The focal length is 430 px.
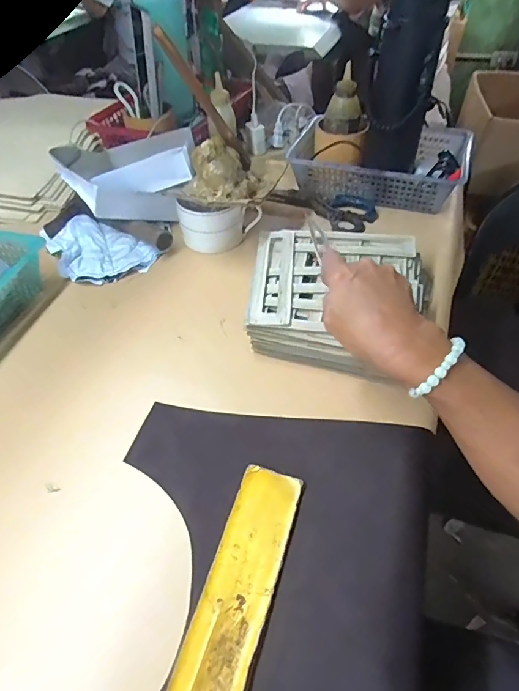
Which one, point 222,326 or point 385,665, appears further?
point 222,326

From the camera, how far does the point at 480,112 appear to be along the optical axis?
1.43 m

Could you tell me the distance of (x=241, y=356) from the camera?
0.44 m

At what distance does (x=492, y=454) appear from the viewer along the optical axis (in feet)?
0.96

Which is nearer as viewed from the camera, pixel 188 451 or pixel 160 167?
pixel 188 451

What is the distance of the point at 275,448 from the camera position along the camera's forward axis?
35.7cm

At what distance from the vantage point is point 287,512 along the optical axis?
325 mm

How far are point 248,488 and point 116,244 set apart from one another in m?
0.37

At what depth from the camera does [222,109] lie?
23.88 inches

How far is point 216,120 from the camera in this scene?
477 millimetres

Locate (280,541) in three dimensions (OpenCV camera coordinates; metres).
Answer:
(0.016, 0.144, 0.313)

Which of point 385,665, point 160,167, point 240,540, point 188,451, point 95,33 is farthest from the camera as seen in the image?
point 95,33

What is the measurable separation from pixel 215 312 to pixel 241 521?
0.24m

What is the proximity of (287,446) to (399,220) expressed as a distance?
1.376 ft

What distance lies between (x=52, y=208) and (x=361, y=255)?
1.499ft

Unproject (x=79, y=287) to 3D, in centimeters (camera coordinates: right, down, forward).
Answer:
(-21.4, -6.9, 50.6)

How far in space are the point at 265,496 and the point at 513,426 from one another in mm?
184

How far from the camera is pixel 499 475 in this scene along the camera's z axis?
0.977ft

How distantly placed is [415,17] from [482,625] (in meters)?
1.17

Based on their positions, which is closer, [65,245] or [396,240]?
[396,240]

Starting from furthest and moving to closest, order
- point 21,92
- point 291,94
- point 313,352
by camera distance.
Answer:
point 21,92, point 291,94, point 313,352

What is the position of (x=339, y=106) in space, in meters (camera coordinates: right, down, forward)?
(0.112, -0.334, 0.595)

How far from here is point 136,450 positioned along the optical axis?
0.37 metres
